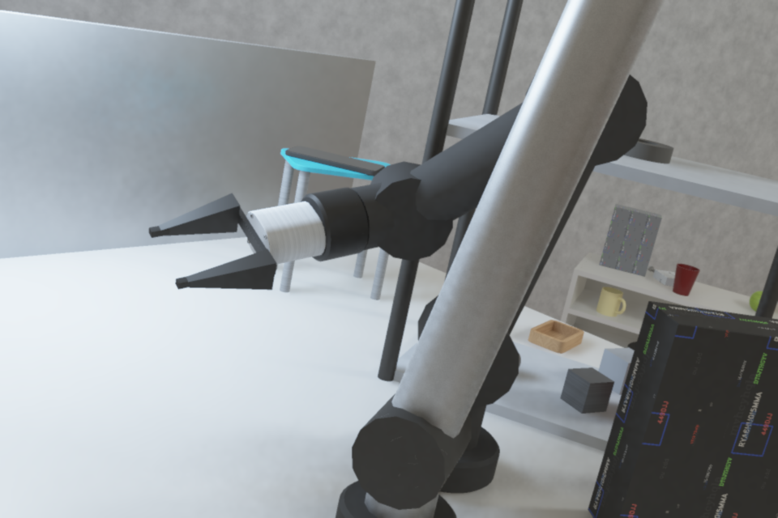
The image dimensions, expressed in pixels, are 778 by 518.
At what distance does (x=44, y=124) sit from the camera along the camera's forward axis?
49.14 inches

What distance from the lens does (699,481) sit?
2.755 feet

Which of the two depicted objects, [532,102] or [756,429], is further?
[756,429]

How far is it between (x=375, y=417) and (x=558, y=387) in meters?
0.506

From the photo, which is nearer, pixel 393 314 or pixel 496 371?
pixel 496 371

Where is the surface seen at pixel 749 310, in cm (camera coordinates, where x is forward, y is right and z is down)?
(276.3, 112.9, 16.1)

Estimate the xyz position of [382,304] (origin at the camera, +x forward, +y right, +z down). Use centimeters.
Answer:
(140.0, -1.0, 7.3)

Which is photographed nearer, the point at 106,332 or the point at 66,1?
the point at 106,332

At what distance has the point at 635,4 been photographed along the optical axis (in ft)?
1.988

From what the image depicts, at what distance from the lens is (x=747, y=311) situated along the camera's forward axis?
2.750m

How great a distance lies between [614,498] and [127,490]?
0.455m

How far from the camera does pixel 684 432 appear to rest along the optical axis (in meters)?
0.820

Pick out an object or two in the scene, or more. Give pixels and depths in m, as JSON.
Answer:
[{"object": "cube", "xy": [587, 390], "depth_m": 1.095}]

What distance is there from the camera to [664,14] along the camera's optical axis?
384.6 centimetres

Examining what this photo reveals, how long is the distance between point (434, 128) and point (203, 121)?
56.4 cm

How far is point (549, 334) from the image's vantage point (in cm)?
141.1

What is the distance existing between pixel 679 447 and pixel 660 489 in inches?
1.78

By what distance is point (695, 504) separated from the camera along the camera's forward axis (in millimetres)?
847
